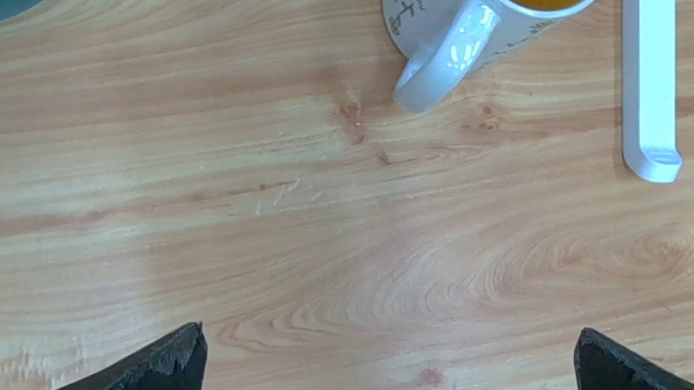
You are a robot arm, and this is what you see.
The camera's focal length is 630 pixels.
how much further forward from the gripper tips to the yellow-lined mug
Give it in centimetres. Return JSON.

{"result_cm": 19.5}

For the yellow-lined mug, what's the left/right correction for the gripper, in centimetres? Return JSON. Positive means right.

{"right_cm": 4.3}

